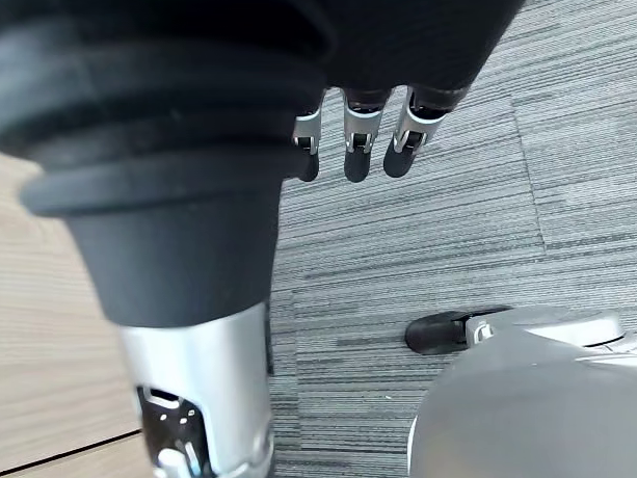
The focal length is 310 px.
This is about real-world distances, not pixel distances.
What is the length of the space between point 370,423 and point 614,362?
0.504 metres

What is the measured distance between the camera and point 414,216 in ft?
2.092

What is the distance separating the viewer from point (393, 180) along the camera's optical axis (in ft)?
2.205

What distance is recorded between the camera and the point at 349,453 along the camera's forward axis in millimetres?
572

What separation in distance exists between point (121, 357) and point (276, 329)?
33.2 centimetres

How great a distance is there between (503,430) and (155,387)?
15.3cm

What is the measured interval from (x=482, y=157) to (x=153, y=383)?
68.5 centimetres

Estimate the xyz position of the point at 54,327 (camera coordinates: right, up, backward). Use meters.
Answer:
(-0.294, -0.099, -0.334)

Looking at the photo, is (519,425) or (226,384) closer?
(226,384)

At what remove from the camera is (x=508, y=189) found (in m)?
0.588

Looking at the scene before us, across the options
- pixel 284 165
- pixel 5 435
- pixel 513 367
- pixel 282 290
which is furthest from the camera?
pixel 282 290

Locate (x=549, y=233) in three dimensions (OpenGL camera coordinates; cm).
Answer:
(39.7, 0.9, -54.9)

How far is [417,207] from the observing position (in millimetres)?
640

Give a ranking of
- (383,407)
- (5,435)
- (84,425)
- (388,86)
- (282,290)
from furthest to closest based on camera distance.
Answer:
1. (282,290)
2. (383,407)
3. (84,425)
4. (5,435)
5. (388,86)

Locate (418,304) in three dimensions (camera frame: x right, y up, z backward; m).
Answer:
(0.189, -0.126, -0.595)

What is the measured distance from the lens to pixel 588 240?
1.729ft

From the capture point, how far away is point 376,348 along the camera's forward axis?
0.601 m

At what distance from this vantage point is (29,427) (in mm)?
293

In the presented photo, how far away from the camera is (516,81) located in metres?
0.628

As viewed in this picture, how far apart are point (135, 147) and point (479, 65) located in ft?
0.272

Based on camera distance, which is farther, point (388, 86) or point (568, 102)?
point (568, 102)

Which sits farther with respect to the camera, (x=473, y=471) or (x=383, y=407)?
(x=383, y=407)

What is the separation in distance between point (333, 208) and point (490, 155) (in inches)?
12.82
